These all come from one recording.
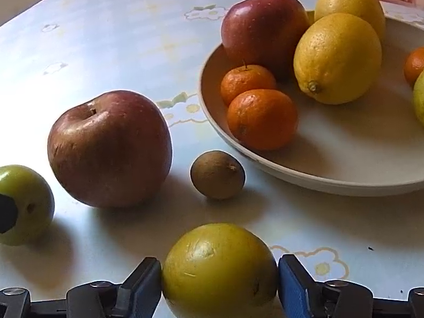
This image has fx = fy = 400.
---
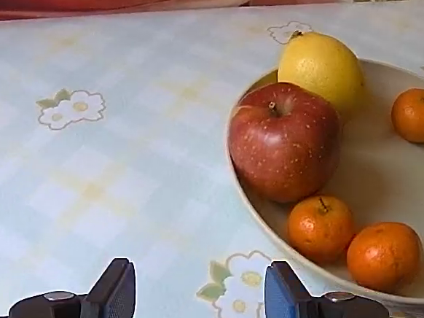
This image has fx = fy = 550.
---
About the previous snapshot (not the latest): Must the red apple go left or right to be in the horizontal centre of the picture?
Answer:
right
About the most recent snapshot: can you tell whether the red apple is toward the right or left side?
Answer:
right
